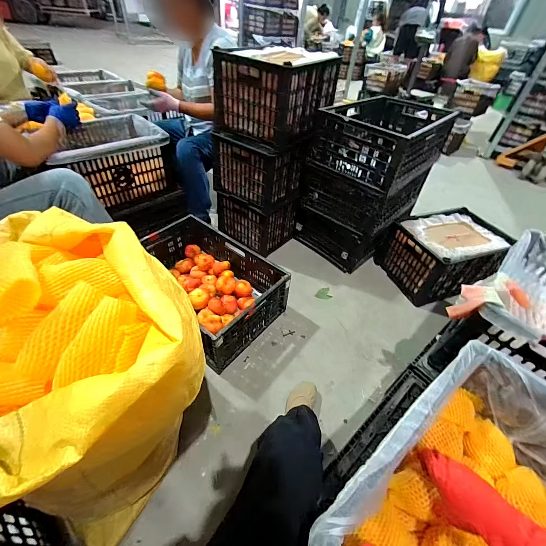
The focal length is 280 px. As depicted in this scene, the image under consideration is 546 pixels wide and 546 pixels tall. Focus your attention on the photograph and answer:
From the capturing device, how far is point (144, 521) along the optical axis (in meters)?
0.727

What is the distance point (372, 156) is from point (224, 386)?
105.0 centimetres

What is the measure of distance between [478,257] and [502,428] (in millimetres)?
850

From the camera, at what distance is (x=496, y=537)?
36.1 centimetres

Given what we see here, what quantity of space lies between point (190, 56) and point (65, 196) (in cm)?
104.1

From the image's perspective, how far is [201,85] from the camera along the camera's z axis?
4.937 feet

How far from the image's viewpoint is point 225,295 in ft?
4.055

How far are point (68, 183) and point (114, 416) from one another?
1078mm

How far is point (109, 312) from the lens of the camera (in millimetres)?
364

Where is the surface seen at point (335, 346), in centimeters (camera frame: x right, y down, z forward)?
(25.9, 30.3, 114.4)

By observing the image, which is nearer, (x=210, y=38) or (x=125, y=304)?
(x=125, y=304)

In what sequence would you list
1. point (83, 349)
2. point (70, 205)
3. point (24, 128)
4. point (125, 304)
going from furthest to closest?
point (24, 128), point (70, 205), point (125, 304), point (83, 349)

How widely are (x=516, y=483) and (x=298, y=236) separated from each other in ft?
4.304

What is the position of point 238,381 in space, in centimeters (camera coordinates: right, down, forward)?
(-12.8, 39.8, 101.8)

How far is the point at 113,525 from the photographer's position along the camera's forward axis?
69.4cm

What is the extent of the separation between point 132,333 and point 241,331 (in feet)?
2.179

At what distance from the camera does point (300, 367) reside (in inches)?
41.88

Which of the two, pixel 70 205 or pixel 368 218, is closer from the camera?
pixel 70 205

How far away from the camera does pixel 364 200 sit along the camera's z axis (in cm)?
122.1

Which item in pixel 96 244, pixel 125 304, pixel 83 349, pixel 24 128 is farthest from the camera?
pixel 24 128

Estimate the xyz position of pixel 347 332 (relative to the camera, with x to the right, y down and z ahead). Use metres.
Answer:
(0.326, 0.259, 1.211)

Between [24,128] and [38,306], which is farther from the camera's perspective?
[24,128]

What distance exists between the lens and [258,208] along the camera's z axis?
136.3cm
